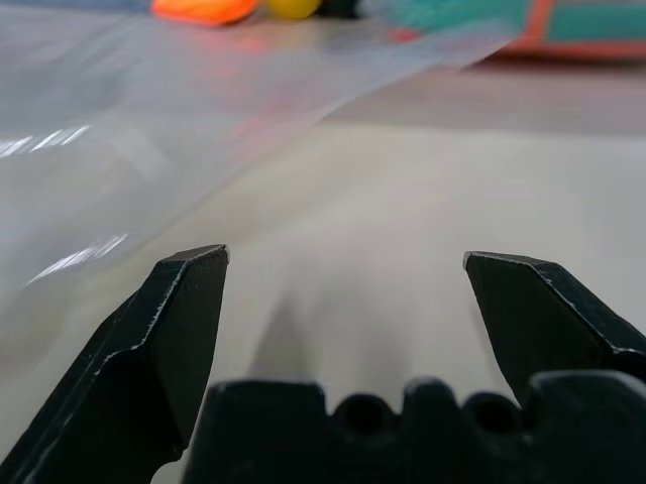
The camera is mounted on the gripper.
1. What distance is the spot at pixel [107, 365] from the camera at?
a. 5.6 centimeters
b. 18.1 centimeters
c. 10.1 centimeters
a
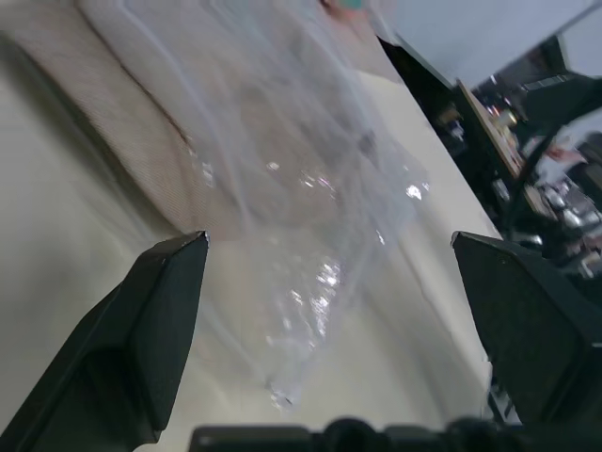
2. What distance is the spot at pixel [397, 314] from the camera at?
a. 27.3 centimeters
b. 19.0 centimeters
a
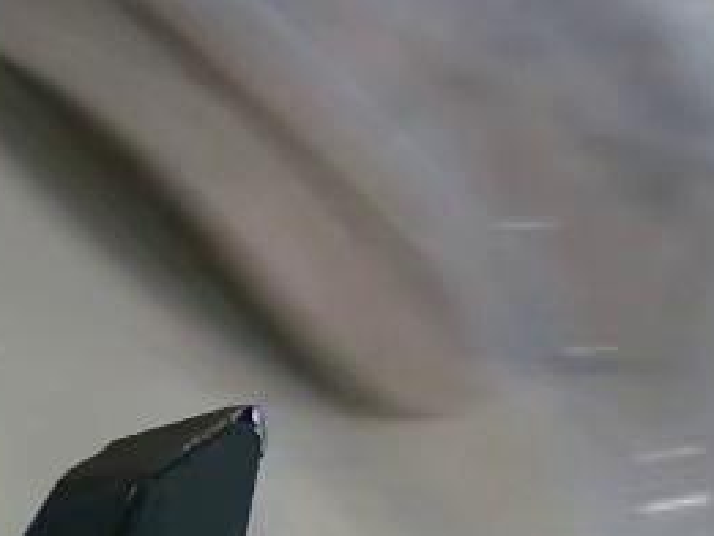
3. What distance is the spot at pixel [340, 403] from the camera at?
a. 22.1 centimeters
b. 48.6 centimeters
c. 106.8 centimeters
a
